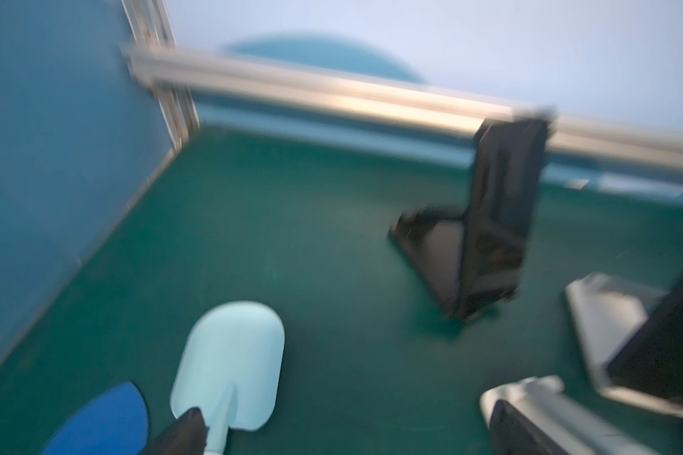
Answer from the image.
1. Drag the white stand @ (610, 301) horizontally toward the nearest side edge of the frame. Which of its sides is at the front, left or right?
right
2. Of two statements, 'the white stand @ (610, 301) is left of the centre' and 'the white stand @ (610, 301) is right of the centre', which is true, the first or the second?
the second
